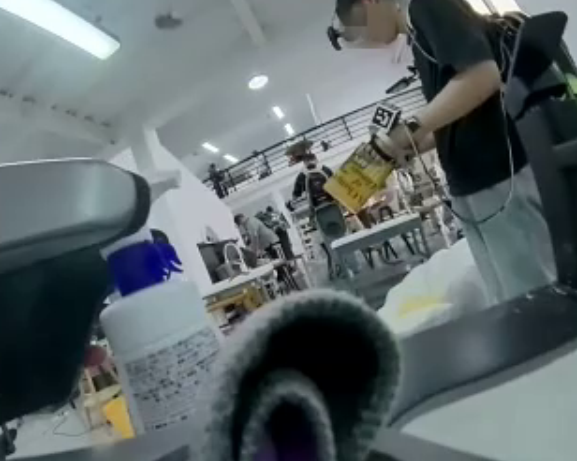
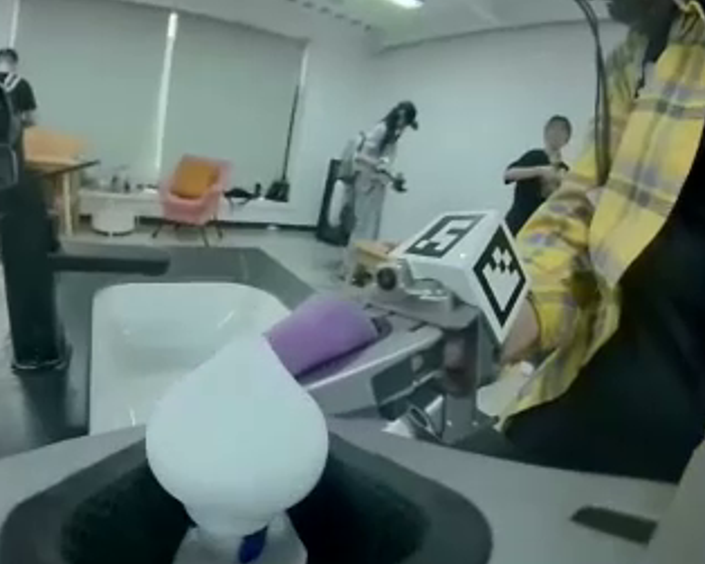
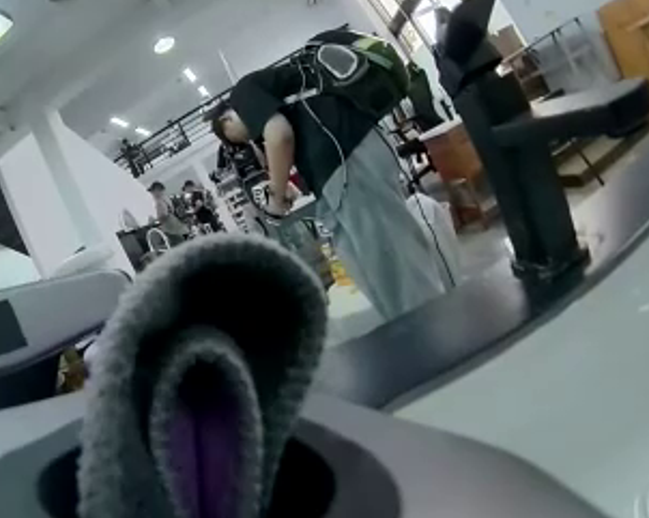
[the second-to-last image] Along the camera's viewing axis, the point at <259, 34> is 3.55 m out.
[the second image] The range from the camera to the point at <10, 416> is 0.17 m.
